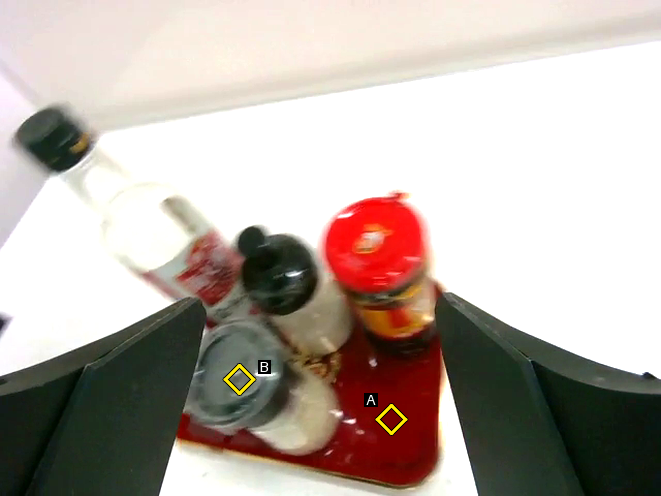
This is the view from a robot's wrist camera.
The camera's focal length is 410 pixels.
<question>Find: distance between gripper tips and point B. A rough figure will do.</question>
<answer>approximately 11cm</answer>
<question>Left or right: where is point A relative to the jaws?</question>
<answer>right</answer>
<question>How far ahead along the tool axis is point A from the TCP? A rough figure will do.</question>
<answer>approximately 2cm</answer>
